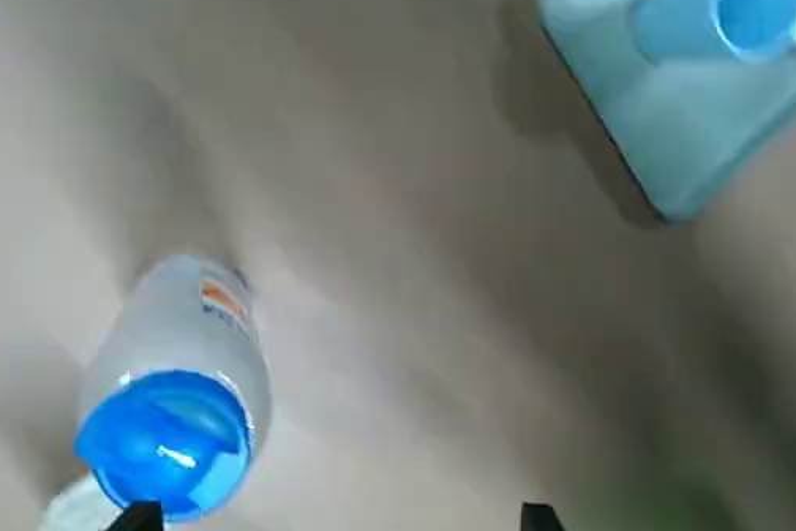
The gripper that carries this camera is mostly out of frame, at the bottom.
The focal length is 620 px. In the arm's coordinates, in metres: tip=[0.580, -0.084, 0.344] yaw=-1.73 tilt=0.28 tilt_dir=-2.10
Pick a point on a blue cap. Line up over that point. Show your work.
Blue cap: at (179, 384)
Spot straight below the gripper: (261, 283)
Offset right in the image ≈ -0.047 m
Offset up in the image ≈ 0.004 m
Image right, in the arm's axes = (cos(yaw), sin(yaw)) = (cos(-1.73), sin(-1.73)) = (-0.159, -0.987)
Image up, in the arm's axes = (-sin(yaw), cos(yaw)) = (0.987, -0.159)
Move = offset right * image right + offset up * image up = -0.047 * (-0.159, -0.987) + 0.004 * (0.987, -0.159) = (0.011, 0.046) m
Goal = tip + move = (0.580, -0.084) + (0.011, 0.046) = (0.591, -0.038) m
Distance to move = sqrt(0.011^2 + 0.046^2) = 0.047 m
Lined up before the move (within 0.02 m)? 0.047 >= 0.02, so no
